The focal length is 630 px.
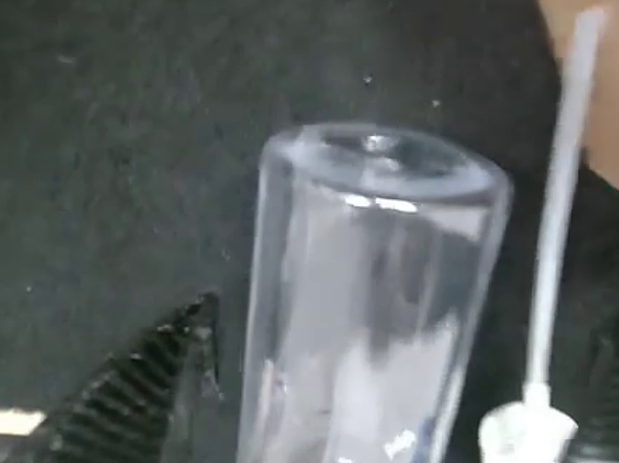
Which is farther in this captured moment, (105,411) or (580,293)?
(580,293)

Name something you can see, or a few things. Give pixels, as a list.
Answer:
- long thin tube (525, 439)

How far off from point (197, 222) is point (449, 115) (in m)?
0.06

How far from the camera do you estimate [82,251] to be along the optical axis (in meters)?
0.13

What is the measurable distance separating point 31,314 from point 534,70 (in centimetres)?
11.6

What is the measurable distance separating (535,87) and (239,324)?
7.9 cm

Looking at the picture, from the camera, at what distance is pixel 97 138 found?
0.12 m

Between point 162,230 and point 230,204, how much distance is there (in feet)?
0.05

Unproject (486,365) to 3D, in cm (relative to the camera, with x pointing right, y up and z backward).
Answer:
(4.1, -3.1, -14.9)

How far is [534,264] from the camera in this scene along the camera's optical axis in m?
0.14

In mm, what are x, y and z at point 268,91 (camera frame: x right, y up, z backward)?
(-8, 27, -121)

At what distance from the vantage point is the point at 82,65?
0.12 meters

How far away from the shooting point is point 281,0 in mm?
115

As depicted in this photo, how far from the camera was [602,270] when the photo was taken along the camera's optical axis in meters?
0.14

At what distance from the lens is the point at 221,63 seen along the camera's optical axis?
11.9cm

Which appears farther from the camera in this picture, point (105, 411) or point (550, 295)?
point (550, 295)

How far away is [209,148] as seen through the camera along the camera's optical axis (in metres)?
0.12
